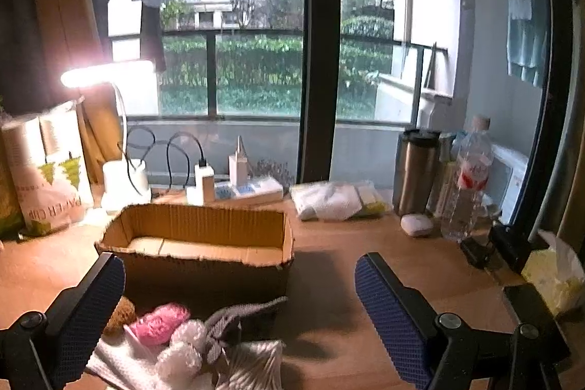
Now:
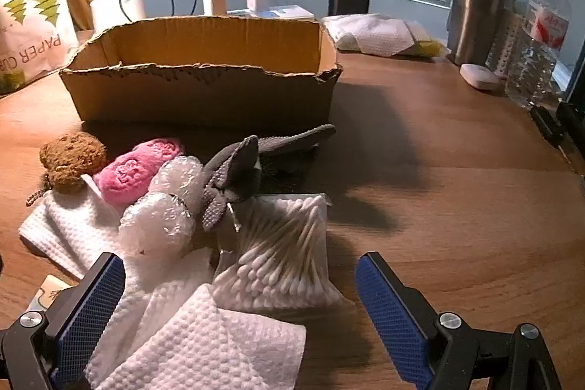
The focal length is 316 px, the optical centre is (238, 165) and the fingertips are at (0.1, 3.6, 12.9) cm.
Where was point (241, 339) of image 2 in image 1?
out of view
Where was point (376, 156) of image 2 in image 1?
[321, 309]
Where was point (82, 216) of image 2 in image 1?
[123, 351]
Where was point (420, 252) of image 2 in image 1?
[348, 370]
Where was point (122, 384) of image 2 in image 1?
out of view
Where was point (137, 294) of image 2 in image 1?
out of view
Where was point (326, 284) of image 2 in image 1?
out of view
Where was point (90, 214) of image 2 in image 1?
[128, 350]
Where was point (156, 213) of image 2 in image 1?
[181, 354]
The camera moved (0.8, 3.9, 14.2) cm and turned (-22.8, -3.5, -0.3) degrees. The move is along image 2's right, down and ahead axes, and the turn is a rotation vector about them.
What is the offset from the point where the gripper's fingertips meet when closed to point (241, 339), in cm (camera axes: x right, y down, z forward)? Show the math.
In image 1: out of view, so can't triangulate
Depth ≈ 13.1 cm
Right of the camera ≈ 0.2 cm
Down from the camera ≈ 8.1 cm
From the fingertips = (right, down, depth) - fingertips = (0.2, 8.1, 13.1) - (0.1, 3.6, 12.9) = (0.1, 4.5, 0.2) cm
If I closed now, would that point be between the fingertips? no
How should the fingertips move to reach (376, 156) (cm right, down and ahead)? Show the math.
In image 1: (321, 309)
Lens distortion: noticeable, but triangulation still works here
With the camera's turn undone = (321, 309) rotated by (22.8, 3.5, 0.3) degrees = (333, 176)
Parallax in x = 333 - 376 = -43 px
Pixels from centre = 333 - 238 = 95 px
Depth = (focal length · move right - pixels from centre · move ahead) / parallax = (316 · 0.8 - 95 · 14.2) / (-43) = (252.8 - 1349) / (-43) = -1096.2 / (-43) = 25.5 cm
Right of the camera ≈ 12.0 cm
Down from the camera ≈ -0.7 cm
From the fingertips = (right, down, depth) - fingertips = (12.0, -0.7, 25.5) - (0.1, 3.6, 12.9) = (11.9, -4.3, 12.6) cm
If I closed now, would that point be between the fingertips? no
